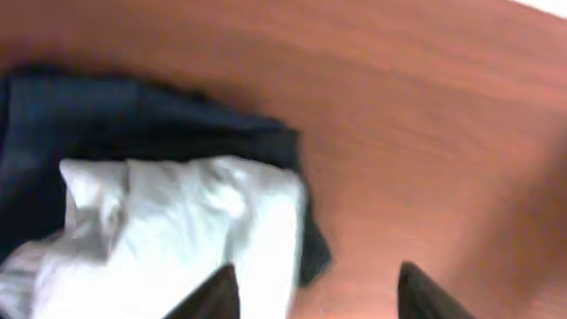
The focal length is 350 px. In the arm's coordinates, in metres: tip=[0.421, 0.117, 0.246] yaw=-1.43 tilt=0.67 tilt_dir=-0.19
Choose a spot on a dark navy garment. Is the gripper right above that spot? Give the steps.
Dark navy garment: at (54, 115)
Spot straight below the gripper: (260, 239)
Offset right in the image ≈ -0.161 m
Offset up in the image ≈ 0.094 m
Image right, in the arm's axes = (cos(yaw), sin(yaw)) = (cos(-1.43), sin(-1.43)) = (0.140, -0.990)
Image up, in the arm's axes = (-sin(yaw), cos(yaw)) = (0.990, 0.140)
Move = offset right · image right + offset up · image up = -0.161 · (0.140, -0.990) + 0.094 · (0.990, 0.140) = (0.071, 0.173) m
Goal = tip + move = (0.421, 0.117) + (0.071, 0.173) = (0.492, 0.290) m
Distance to move = √(0.071² + 0.173²) = 0.187 m
Lined up (within 0.02 m)? 0.187 ≥ 0.02, so no
